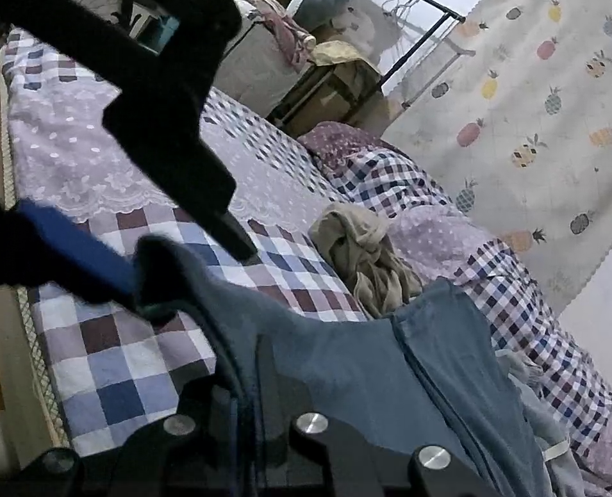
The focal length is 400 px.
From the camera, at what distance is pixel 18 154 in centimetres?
28.4

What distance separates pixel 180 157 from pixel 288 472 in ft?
0.254

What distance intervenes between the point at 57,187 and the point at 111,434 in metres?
0.210

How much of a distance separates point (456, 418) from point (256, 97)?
130.8 cm

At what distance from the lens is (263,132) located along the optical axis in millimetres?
932

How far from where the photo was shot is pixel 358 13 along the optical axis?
171.8cm

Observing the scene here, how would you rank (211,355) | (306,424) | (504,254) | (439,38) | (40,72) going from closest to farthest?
(306,424), (211,355), (40,72), (504,254), (439,38)

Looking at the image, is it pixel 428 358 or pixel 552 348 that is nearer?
pixel 428 358

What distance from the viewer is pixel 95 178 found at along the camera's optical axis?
0.303 metres

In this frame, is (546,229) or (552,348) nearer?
(552,348)

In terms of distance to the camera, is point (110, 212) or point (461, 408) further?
point (461, 408)

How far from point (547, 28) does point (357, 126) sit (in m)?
1.106

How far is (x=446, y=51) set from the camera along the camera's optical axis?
5.347ft

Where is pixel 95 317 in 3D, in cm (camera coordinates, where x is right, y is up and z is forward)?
(-13.3, -4.6, 22.3)

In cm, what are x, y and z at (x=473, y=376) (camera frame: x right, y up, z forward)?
(24.5, -18.1, 50.9)

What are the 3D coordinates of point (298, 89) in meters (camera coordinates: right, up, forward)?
(-0.017, 0.642, 1.510)

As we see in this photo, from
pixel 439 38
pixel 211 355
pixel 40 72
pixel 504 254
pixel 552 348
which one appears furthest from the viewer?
pixel 439 38

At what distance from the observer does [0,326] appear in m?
0.213

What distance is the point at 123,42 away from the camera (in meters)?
0.067

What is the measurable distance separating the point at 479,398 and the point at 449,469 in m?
0.490

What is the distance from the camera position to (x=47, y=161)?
11.52 inches

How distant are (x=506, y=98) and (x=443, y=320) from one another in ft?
4.440

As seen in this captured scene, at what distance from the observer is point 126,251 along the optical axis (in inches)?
10.60
